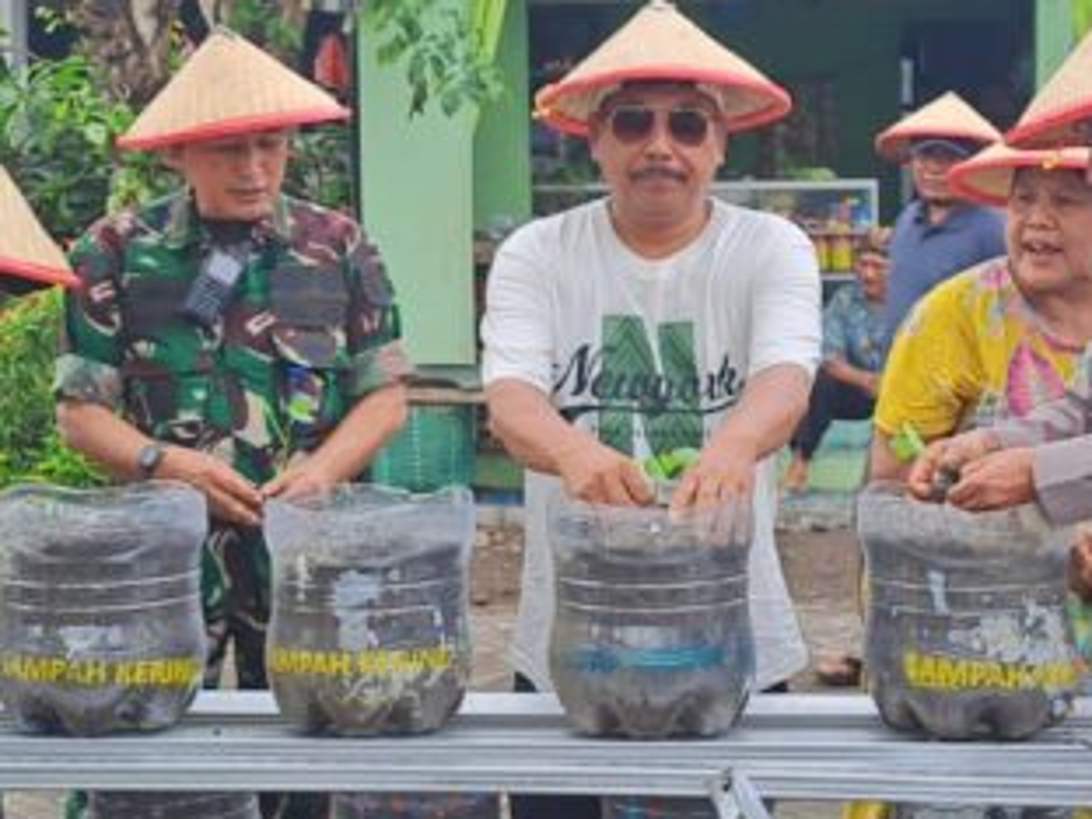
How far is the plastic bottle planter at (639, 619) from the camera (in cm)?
250.4
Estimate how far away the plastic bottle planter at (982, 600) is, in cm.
248.4
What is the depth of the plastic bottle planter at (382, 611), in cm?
252.3
